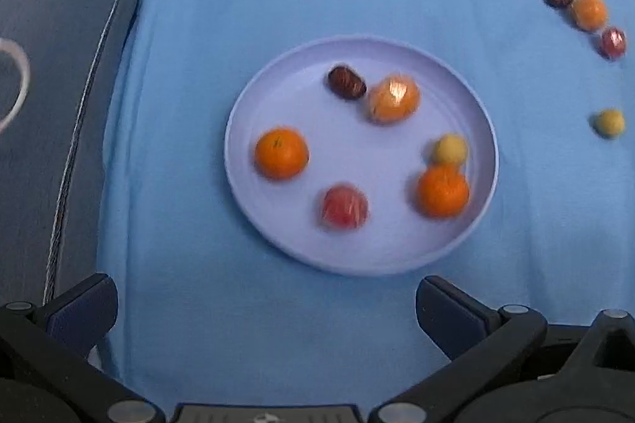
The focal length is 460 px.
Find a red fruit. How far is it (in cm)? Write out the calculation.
Pixel: (343, 205)
Endpoints: (321, 206), (367, 206)
Apparent span = 367 - 321 = 46 px
Actual span ~ 3.1 cm
Distance = focal length * actual span / apparent span = 460 * 3.1 / 46 = 31.0 cm
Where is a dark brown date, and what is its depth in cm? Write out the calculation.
Pixel: (346, 85)
Endpoints: (331, 70), (361, 97)
Apparent span = sqrt((361 - 331)**2 + (97 - 70)**2) = 40 px
Actual span ~ 3.1 cm
Distance = focal length * actual span / apparent span = 460 * 3.1 / 40 = 35.6 cm
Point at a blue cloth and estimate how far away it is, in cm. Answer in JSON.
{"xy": [223, 320], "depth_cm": 29.0}
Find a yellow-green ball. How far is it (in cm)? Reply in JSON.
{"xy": [450, 149], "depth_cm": 31.1}
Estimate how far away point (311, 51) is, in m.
0.366
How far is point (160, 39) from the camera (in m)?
0.411
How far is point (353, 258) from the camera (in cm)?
29.8
